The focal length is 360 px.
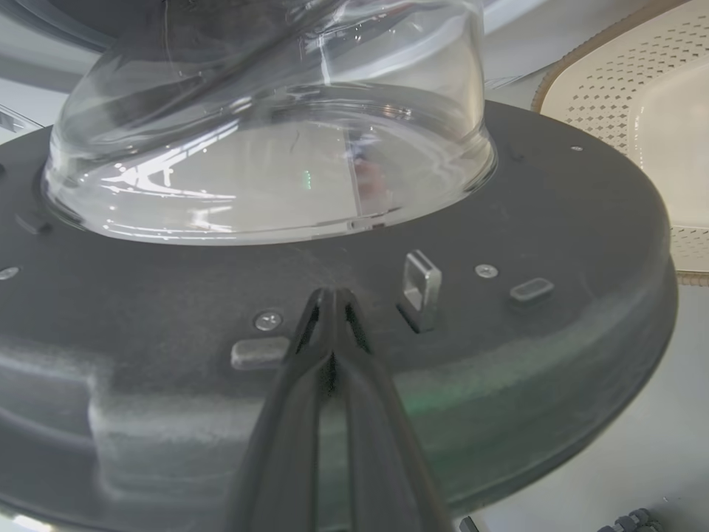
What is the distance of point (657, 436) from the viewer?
1.390 feet

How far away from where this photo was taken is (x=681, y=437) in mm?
402

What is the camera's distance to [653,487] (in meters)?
0.419

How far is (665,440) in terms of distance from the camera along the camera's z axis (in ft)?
1.363

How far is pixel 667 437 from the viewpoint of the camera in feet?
1.361

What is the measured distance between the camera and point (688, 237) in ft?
1.261

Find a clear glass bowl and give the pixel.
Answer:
[267, 148]
